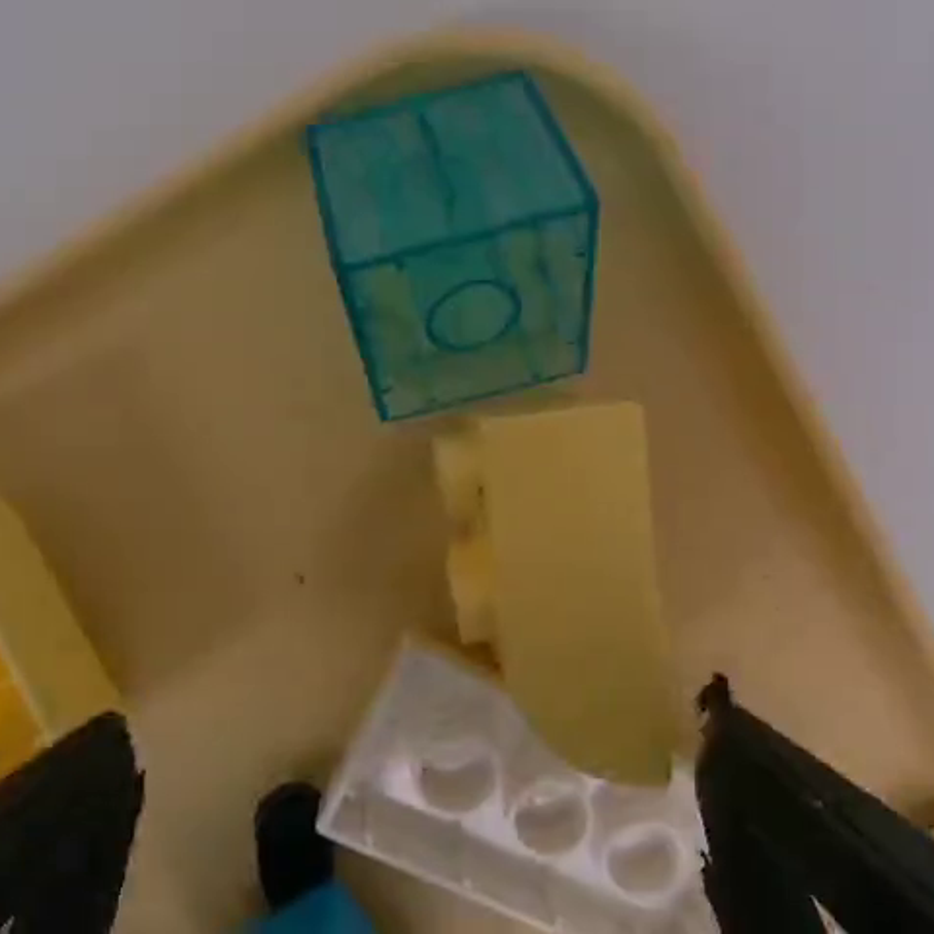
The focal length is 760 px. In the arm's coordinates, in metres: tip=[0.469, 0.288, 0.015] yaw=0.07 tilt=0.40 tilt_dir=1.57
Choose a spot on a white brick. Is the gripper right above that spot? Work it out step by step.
White brick: pixel (458, 781)
Where the gripper would land: (415, 698)
Offset right in the image ≈ 0.006 m
Offset up in the image ≈ -0.013 m
Image right, in the arm's axes = (cos(yaw), sin(yaw)) = (cos(0.07), sin(0.07)) = (0.998, 0.070)
Image up, in the arm's axes = (-sin(yaw), cos(yaw)) = (-0.070, 0.998)
Move = offset right × image right + offset up × image up = 0.006 × (0.998, 0.070) + (-0.013) × (-0.070, 0.998) = (0.007, -0.013) m
Target = tip + move = (0.469, 0.288) + (0.007, -0.013) = (0.476, 0.275) m
Length of the move = √(0.007² + (-0.013)²) = 0.015 m
Lined up (within 0.02 m)? 0.015 < 0.02, so yes
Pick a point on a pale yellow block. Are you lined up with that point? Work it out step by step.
Pale yellow block: pixel (578, 565)
Where the gripper would land: (415, 698)
Offset right in the image ≈ 0.020 m
Offset up in the image ≈ 0.024 m
Image right, in the arm's axes = (cos(yaw), sin(yaw)) = (cos(0.07), sin(0.07)) = (0.998, 0.070)
Image up, in the arm's axes = (-sin(yaw), cos(yaw)) = (-0.070, 0.998)
Move = offset right × image right + offset up × image up = 0.020 × (0.998, 0.070) + 0.024 × (-0.070, 0.998) = (0.018, 0.025) m
Target = tip + move = (0.469, 0.288) + (0.018, 0.025) = (0.487, 0.313) m
Length of the move = √(0.018² + 0.025²) = 0.031 m
Lined up (within 0.02 m)? 0.031 ≥ 0.02, so no
